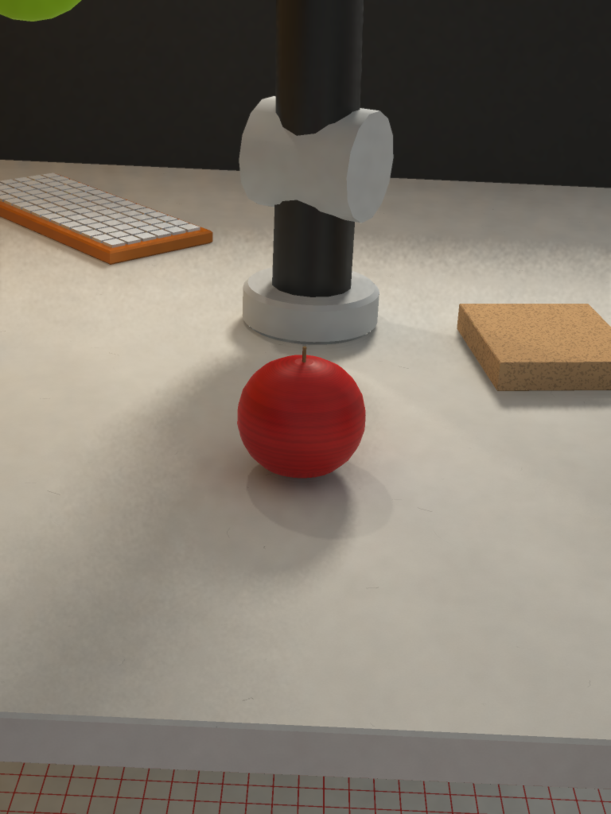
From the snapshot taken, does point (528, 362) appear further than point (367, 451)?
Yes

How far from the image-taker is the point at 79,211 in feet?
4.251

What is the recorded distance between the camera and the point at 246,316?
1042 mm

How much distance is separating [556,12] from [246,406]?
3.037 feet

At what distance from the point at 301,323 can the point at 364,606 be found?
0.388 meters

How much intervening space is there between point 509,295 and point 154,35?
2.050 ft

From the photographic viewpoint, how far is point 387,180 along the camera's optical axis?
1.025 m

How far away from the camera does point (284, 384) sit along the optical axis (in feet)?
2.486

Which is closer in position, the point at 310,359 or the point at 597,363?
the point at 310,359

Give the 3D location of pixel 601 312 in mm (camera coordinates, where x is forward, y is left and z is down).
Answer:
(1121, -276, -88)

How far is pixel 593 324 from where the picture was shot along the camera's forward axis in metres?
1.019

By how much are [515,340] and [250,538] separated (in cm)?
35.1

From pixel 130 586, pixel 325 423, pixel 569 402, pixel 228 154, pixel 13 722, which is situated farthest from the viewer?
pixel 228 154

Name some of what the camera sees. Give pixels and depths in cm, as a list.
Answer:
- keyboard (95, 219): 127.2 cm

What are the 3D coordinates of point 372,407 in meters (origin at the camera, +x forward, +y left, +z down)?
(0.905, -0.050, 0.000)

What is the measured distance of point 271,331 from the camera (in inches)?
40.07

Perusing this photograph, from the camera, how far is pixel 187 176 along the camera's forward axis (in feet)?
5.007

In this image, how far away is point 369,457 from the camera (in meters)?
0.828
